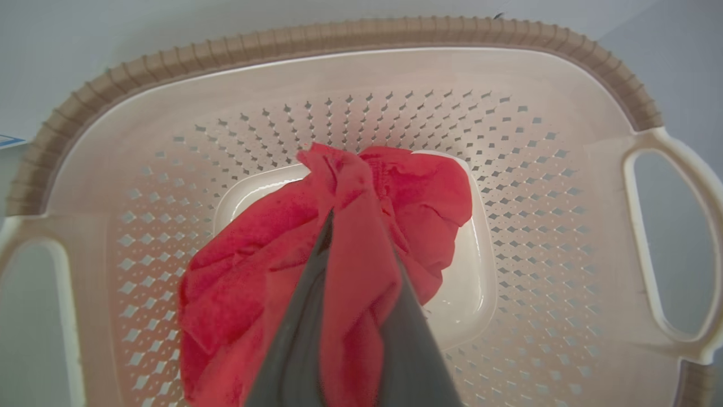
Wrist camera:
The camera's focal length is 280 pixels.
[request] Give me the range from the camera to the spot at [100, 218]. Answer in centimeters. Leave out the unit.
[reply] 12.9
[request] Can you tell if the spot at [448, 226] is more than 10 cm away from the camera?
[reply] Yes.
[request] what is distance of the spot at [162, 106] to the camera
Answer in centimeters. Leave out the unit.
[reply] 13.3
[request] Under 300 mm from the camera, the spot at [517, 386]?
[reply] Yes.
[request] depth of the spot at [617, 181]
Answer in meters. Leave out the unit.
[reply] 0.165
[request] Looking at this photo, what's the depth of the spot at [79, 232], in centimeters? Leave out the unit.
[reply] 11.9
